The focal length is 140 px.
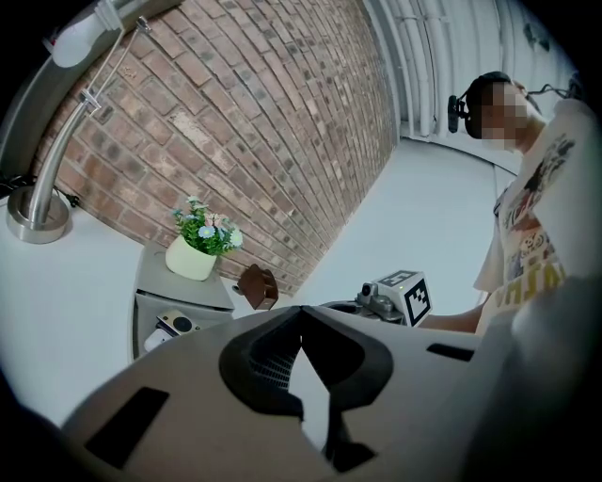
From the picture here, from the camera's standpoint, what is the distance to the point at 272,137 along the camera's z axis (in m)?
0.431

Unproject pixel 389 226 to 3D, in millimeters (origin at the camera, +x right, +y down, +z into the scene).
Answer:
(660, -90, 937)

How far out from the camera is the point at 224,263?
522mm

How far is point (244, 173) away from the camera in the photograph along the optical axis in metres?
0.430

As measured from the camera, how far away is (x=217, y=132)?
316 millimetres

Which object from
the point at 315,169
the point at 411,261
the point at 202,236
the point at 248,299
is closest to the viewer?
the point at 202,236

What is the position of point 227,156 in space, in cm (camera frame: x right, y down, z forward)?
(-21.9, -24.8, 36.9)

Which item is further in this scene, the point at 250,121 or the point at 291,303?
the point at 291,303

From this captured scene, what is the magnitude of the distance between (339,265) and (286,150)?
798 mm

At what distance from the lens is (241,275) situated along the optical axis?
23.84 inches

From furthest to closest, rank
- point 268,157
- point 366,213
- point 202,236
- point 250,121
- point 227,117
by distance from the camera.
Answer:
point 366,213 > point 268,157 > point 250,121 > point 227,117 > point 202,236

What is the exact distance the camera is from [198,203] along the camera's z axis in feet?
1.229

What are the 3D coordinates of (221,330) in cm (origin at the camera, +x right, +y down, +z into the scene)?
(-4.4, 5.3, 6.7)

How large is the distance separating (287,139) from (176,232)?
0.499 meters

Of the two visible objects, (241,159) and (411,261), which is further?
(411,261)

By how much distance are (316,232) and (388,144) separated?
1.104 metres

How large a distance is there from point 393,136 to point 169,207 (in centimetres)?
176.0

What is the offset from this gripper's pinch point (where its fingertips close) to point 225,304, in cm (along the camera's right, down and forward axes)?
(-20.1, 11.8, 21.6)

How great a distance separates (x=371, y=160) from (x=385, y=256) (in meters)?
0.725

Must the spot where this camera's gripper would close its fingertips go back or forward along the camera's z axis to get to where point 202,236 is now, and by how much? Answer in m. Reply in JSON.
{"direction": "forward", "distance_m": 0.164}

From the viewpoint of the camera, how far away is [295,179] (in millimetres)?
582

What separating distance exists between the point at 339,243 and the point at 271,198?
26.99 inches

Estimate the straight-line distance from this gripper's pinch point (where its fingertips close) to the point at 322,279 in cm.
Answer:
92.9

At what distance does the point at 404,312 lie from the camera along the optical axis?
14.4 cm

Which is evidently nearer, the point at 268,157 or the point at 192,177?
the point at 192,177

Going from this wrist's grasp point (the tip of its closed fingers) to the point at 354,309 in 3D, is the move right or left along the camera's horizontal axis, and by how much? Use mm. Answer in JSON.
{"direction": "right", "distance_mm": 77}

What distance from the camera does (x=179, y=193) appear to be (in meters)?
0.322
